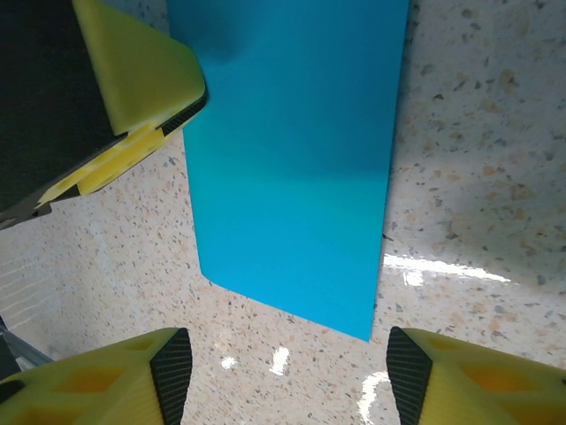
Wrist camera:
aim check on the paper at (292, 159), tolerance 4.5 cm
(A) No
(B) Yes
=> (B) Yes
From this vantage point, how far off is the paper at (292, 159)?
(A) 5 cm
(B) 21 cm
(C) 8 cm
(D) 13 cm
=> (D) 13 cm
